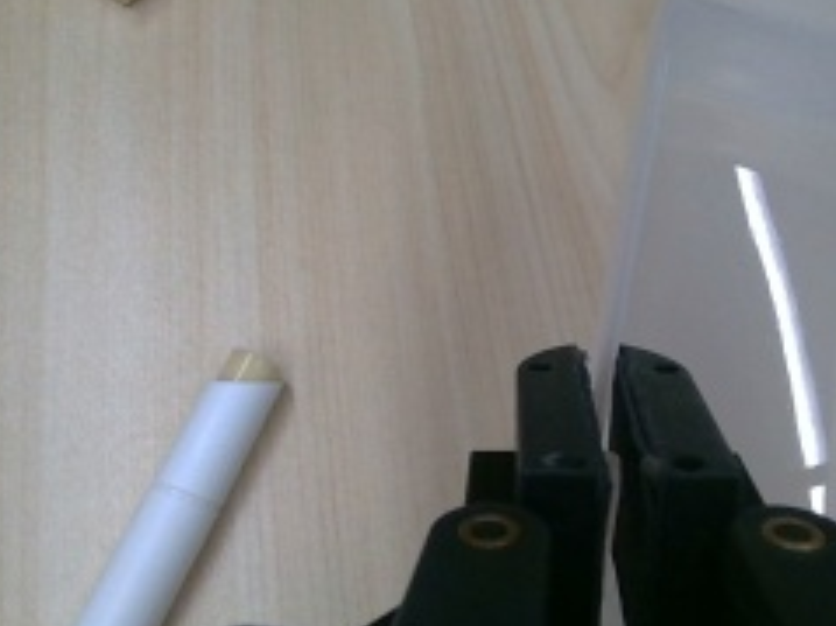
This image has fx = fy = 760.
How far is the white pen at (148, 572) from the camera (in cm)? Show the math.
Real size ≈ 1.2 cm
Edge pixels: (114, 555), (180, 588)
Apparent size = √((180 − 114)² + (588 − 555)²) = 74 px
Distance from the camera = focal length × real size ÷ apparent size = 760 × 1.2 ÷ 74 = 12.3 cm
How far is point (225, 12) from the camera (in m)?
0.180
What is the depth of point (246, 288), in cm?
15.9
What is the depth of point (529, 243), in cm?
17.5
